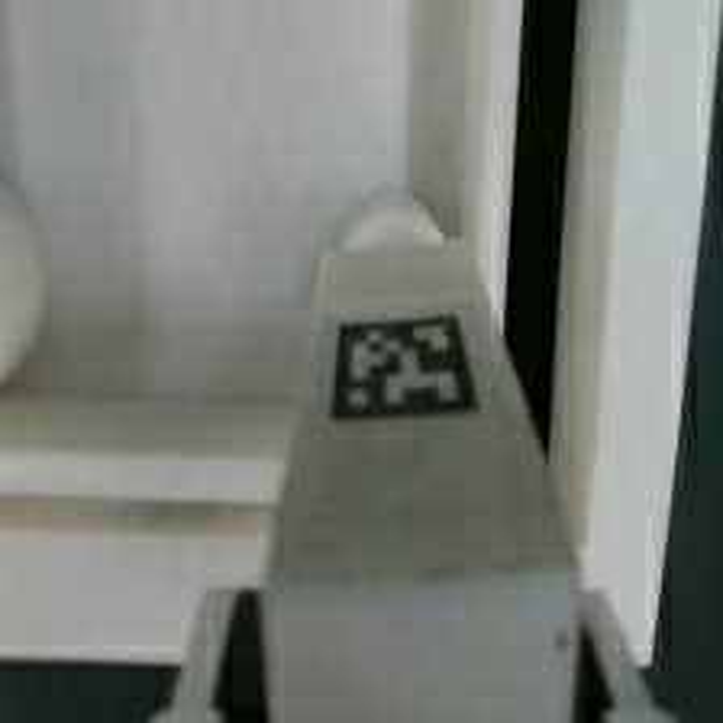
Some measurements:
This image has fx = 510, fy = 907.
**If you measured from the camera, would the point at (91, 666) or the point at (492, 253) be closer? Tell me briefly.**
The point at (492, 253) is the nearer one.

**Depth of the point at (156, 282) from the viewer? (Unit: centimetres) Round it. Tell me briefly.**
About 15 cm from the camera.

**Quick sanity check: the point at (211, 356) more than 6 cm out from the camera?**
Yes.

